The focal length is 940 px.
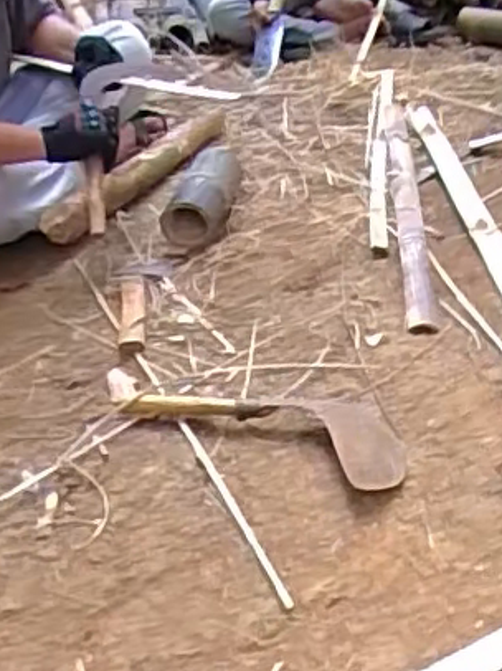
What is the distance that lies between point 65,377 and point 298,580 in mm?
530

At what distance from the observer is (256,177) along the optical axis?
76.70 inches

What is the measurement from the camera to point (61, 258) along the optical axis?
5.726 ft

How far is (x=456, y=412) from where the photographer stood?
1.173 meters

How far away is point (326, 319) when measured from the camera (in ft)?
4.581

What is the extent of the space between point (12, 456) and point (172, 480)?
0.224 meters

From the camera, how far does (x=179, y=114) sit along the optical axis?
84.57 inches

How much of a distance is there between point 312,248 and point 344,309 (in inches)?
8.47

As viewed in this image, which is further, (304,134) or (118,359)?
(304,134)

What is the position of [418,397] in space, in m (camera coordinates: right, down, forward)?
(0.216, 0.080, 1.206)

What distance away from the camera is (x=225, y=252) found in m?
1.626

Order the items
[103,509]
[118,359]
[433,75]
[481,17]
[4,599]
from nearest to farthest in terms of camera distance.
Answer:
[4,599] → [103,509] → [118,359] → [433,75] → [481,17]

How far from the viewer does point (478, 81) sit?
227.7 cm

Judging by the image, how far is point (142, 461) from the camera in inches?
46.72

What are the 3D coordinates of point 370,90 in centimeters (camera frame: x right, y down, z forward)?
(28.5, -58.6, 218.4)

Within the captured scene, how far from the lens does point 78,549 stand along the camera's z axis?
3.550 ft

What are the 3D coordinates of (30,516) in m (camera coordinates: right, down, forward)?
(-0.251, 0.205, 1.125)

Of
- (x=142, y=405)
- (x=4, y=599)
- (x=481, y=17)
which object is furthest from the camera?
(x=481, y=17)

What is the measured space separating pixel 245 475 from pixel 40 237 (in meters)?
0.775

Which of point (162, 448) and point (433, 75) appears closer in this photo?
point (162, 448)

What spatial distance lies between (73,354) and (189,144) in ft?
2.300

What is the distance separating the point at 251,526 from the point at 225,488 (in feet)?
0.200

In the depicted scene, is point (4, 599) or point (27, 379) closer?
point (4, 599)
